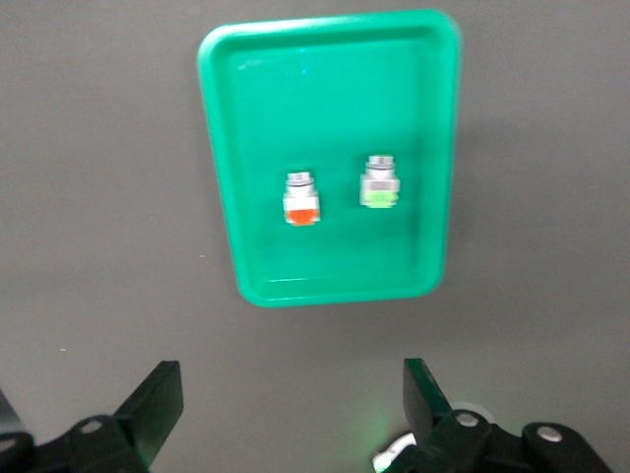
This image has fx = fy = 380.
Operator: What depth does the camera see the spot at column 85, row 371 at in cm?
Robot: around 58.4 centimetres
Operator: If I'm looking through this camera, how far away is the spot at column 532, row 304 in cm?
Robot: around 55.4 centimetres
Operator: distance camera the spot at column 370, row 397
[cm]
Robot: around 62.3 centimetres
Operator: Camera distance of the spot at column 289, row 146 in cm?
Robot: around 44.7 centimetres
